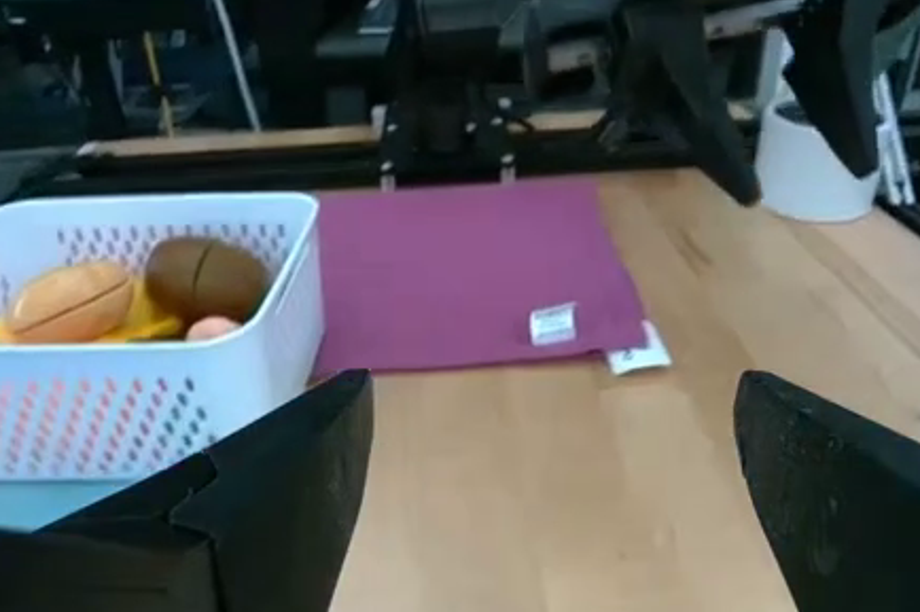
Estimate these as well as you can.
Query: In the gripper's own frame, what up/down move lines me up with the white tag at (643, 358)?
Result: Down 4.5 inches
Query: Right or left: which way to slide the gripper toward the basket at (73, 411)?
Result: Left
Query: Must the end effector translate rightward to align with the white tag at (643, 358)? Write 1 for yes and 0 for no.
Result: 1
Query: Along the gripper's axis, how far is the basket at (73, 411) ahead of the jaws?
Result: 6.1 inches
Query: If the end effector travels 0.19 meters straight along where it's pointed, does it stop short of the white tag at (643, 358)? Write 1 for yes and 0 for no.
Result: 1
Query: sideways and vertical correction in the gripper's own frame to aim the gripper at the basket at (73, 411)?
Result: Left 7.5 inches, down 3.7 inches
